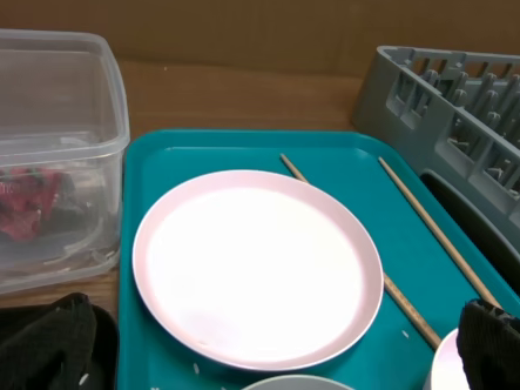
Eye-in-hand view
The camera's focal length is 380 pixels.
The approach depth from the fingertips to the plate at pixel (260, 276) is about 0.154 meters.
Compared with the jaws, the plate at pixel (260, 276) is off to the left.
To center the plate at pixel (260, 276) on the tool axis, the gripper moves 0.013 meters to the left and 0.119 meters down.
